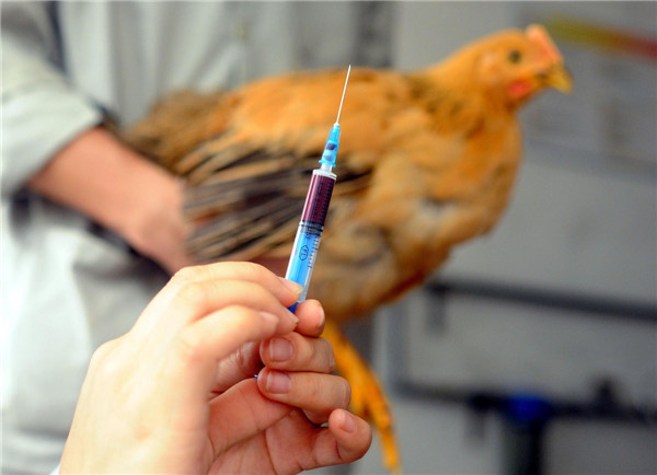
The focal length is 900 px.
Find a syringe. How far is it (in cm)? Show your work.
Pixel: (315, 210)
Opposite edges: (291, 309), (350, 66)
Size in the image = √((350 − 291)² + (309 − 66)²) = 250 px
Real size ≈ 9.5 cm
Depth = focal length × real size / size in the image = 900 × 9.5 / 250 = 34.2 cm
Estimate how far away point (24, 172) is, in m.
0.47
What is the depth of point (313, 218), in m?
0.34
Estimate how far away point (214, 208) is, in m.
0.44
